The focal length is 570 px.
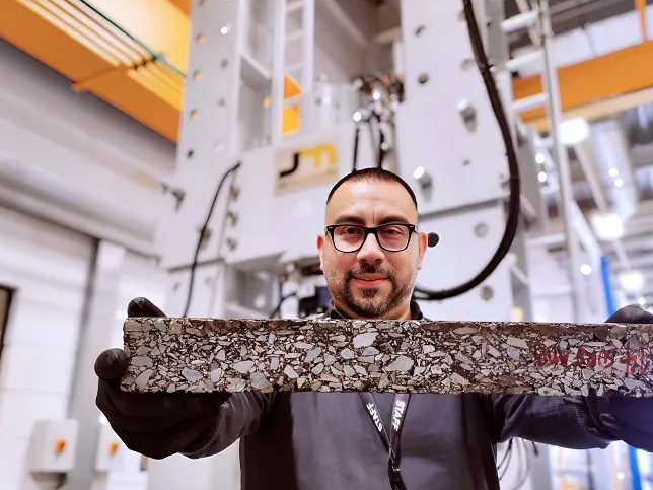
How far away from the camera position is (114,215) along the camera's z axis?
2.43 meters

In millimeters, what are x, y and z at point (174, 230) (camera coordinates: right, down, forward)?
(-439, -40, 1679)

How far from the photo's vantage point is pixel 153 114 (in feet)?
8.00

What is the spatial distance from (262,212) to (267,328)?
1026mm

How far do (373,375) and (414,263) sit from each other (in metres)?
0.41

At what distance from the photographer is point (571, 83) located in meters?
2.84

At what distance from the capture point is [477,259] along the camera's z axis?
1.23m

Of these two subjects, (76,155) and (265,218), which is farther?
(76,155)

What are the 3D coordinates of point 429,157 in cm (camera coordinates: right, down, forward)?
(25, -21, 135)

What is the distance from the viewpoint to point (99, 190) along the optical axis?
8.24ft

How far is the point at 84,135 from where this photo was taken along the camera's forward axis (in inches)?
97.8

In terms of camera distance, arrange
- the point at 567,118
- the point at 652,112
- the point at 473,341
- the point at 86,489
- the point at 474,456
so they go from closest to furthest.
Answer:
the point at 473,341 → the point at 474,456 → the point at 86,489 → the point at 567,118 → the point at 652,112

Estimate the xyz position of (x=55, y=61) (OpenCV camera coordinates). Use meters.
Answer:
(-0.98, -0.66, 2.12)

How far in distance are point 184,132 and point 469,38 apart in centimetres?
93

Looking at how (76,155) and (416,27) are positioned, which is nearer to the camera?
(416,27)

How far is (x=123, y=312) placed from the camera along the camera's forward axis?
2692mm

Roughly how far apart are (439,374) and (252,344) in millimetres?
177

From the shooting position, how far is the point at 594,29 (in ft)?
10.8

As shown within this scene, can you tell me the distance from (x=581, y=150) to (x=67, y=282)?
318 cm

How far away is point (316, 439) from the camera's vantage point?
2.72 ft

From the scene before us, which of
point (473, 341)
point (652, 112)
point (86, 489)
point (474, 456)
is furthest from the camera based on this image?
point (652, 112)

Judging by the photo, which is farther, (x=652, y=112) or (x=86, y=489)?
(x=652, y=112)

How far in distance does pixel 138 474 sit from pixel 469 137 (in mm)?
2182
